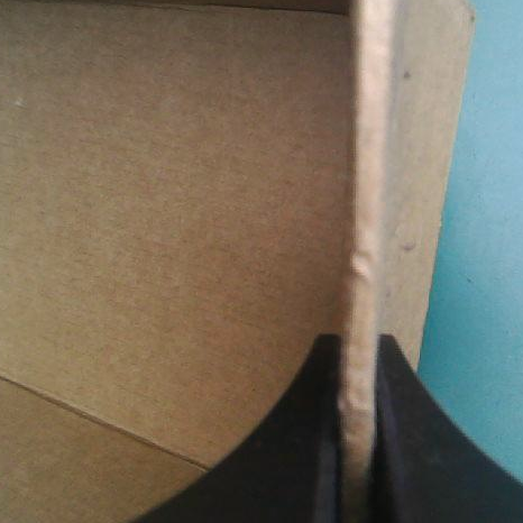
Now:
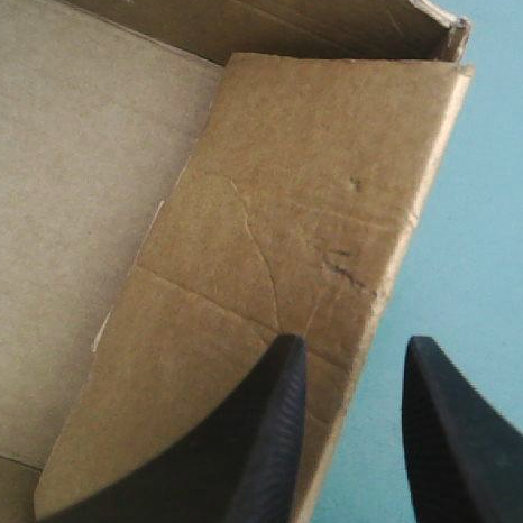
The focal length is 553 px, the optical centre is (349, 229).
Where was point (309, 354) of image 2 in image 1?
moved
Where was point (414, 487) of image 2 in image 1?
on the gripper
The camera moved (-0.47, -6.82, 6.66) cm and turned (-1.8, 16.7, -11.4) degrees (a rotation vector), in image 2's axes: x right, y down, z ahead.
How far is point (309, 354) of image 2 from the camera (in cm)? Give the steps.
In image 1: it moved, so can't triangulate
Depth by eye ≈ 13.3 cm
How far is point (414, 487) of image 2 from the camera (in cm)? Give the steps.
In image 1: it moves with the camera, so can't triangulate
Depth by eye ≈ 10.7 cm
